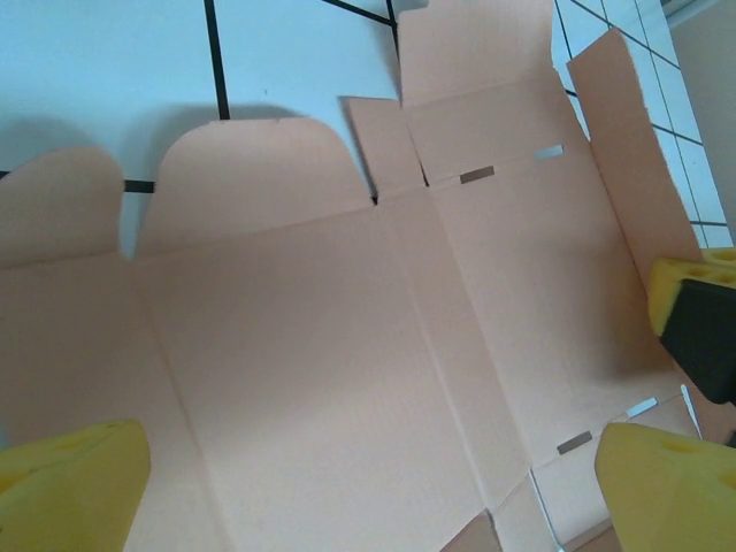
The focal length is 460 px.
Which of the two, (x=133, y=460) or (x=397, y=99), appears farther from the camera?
(x=397, y=99)

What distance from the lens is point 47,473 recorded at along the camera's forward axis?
6.9cm

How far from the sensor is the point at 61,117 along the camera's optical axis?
0.134 meters

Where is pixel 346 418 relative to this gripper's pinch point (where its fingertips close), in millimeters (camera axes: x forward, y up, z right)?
(75, -18, -9)

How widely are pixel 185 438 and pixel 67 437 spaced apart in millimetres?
55

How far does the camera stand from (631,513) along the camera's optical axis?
83 mm

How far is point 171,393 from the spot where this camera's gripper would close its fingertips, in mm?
72

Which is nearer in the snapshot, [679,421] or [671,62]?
[679,421]

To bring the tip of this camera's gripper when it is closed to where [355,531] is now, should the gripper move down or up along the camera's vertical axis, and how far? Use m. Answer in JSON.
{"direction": "down", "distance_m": 0.056}

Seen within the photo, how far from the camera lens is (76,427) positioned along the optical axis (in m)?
0.119

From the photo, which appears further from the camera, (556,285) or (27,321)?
(556,285)

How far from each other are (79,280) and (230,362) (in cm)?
5.0

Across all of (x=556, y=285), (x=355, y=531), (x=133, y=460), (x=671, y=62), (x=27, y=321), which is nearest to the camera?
(x=133, y=460)

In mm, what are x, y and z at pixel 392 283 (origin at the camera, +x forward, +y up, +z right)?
(197, -2, 12)

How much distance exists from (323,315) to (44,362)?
88mm

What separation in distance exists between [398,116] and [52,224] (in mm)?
156

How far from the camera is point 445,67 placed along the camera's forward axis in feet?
0.783

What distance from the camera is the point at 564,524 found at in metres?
0.228

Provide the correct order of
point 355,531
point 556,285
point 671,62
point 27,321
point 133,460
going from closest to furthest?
point 133,460 < point 27,321 < point 355,531 < point 556,285 < point 671,62

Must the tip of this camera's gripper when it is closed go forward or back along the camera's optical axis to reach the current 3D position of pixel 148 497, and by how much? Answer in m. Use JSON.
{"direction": "forward", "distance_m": 0.032}

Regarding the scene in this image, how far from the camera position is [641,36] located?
19.25 inches

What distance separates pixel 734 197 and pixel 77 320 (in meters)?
0.683

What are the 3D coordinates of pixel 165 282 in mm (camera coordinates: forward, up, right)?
(141, -1, -62)

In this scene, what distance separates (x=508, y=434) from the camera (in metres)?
0.219

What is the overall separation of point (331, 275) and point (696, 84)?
65.4cm

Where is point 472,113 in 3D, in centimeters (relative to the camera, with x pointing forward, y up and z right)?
(24.7, 9.0, 5.8)

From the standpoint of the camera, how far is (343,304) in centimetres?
17.9
